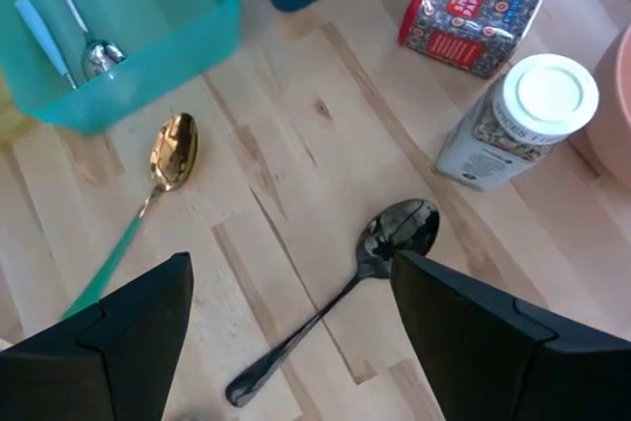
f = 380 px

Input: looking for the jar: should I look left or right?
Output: right
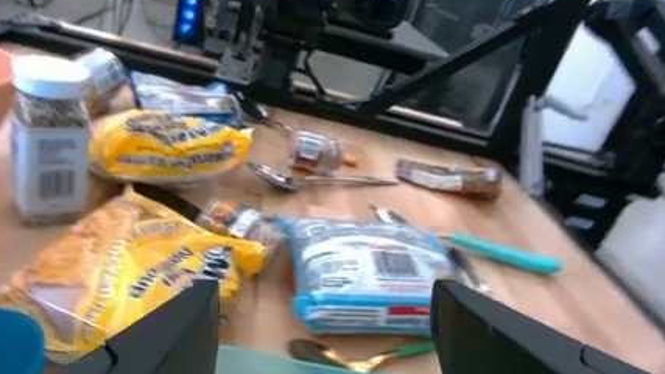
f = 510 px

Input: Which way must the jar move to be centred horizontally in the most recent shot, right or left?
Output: right
